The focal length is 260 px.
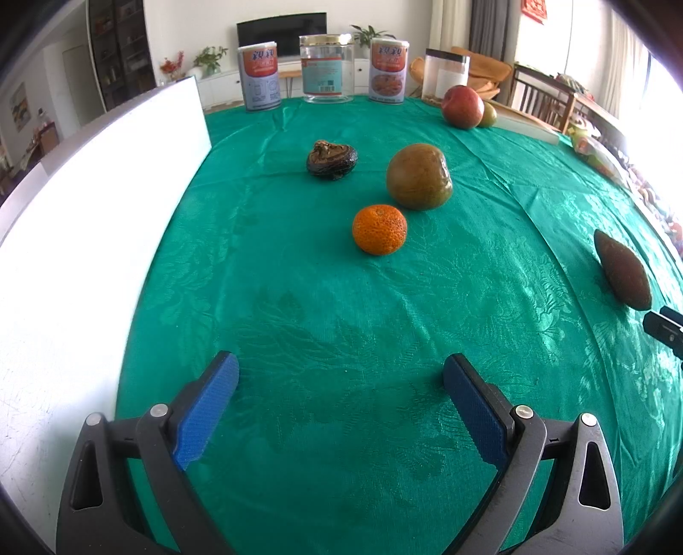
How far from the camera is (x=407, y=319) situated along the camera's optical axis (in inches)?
5.04

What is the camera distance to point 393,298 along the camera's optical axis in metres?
0.136

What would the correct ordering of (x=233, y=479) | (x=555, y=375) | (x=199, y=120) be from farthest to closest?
(x=199, y=120), (x=555, y=375), (x=233, y=479)

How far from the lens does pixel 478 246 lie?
15.9cm

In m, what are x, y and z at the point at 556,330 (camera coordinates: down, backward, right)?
(0.030, -0.118, 0.135)

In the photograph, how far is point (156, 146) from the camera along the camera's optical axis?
0.481 ft

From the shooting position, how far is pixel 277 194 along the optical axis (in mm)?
193

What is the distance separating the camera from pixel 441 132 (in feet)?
0.937

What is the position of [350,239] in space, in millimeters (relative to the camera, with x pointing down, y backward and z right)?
(-26, -162, 8)

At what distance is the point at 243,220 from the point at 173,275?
6.3cm

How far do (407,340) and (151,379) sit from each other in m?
0.133

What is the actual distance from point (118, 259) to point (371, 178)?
19.6 centimetres

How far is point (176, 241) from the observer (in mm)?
165

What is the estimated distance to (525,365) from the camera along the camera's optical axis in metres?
0.108

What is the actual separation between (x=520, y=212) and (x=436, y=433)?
19.7 centimetres

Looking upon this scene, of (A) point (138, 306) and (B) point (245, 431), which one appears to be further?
(A) point (138, 306)

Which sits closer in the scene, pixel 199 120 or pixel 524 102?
pixel 199 120

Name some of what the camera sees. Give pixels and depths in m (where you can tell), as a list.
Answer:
- green-brown round fruit [419,176]: 0.153 m
- dark shrivelled fruit [332,160]: 0.189 m
- white board [86,214]
